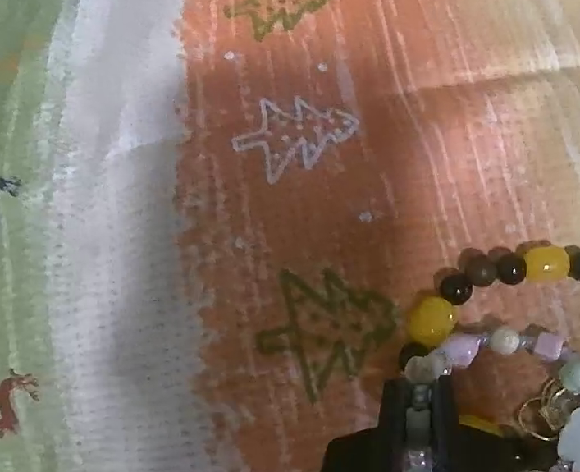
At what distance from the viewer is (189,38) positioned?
195 mm

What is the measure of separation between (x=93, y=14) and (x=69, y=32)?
15mm

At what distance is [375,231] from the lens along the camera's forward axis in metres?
0.151

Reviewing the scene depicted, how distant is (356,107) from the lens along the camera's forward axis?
168mm

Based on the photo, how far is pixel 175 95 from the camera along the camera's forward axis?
7.36 inches

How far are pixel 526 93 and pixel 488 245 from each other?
58 millimetres

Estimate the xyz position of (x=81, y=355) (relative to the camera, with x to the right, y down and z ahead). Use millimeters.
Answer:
(-76, 39, 165)

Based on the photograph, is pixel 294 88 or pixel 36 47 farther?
pixel 36 47

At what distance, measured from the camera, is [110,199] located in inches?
7.07

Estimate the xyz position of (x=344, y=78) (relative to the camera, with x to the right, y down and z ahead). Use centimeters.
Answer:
(1.7, -5.6, 17.3)

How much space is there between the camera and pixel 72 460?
155mm

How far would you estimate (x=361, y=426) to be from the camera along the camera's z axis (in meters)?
0.134

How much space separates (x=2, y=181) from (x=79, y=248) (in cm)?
6.6

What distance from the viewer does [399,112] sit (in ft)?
0.536

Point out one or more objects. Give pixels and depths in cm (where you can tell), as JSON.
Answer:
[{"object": "striped cloth", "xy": [489, 3], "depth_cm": 17.0}, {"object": "pastel bracelet", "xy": [513, 344]}]

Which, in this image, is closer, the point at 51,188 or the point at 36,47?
the point at 51,188

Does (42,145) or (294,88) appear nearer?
(294,88)

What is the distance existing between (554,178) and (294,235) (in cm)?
8.5
